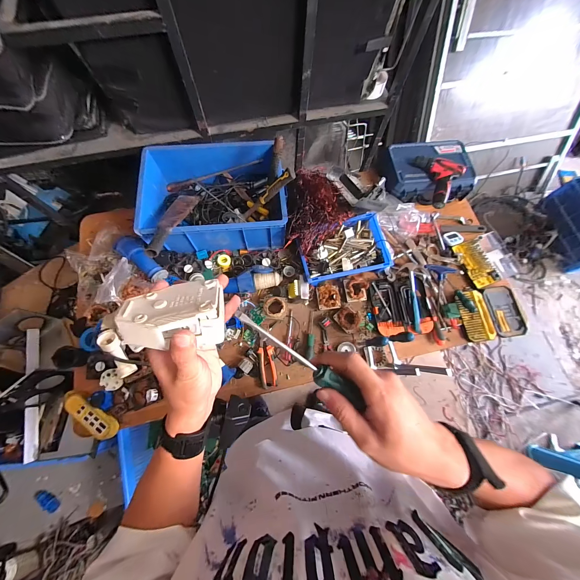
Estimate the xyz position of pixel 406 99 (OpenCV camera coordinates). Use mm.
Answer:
(775, -1265, 1648)

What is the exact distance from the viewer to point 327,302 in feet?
2.865

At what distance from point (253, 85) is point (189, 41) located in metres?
0.225

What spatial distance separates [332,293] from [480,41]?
5.933 ft

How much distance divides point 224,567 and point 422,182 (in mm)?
1209

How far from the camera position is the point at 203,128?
0.874 metres

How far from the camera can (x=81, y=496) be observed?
1.243m

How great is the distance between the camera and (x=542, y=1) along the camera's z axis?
1.400 metres

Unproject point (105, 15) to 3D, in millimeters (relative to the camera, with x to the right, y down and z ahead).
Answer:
(-439, -654, 591)

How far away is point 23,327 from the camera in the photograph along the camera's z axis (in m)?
1.030

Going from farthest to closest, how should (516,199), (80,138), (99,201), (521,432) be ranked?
1. (516,199)
2. (521,432)
3. (99,201)
4. (80,138)

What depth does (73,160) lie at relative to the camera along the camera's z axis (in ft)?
2.869

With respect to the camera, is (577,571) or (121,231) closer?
(577,571)

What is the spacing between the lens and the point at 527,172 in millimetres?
2050

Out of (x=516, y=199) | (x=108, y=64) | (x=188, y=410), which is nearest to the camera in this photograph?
(x=188, y=410)

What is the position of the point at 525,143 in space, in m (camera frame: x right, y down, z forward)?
(1.791, -1.116, 1.883)

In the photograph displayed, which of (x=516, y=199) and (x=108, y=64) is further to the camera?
(x=516, y=199)

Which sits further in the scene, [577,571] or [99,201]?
[99,201]

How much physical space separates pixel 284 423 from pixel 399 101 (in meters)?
2.100

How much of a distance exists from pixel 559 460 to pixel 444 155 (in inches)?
73.21

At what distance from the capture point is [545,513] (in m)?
0.257

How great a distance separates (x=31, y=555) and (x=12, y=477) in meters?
0.380

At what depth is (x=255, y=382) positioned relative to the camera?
0.829 meters
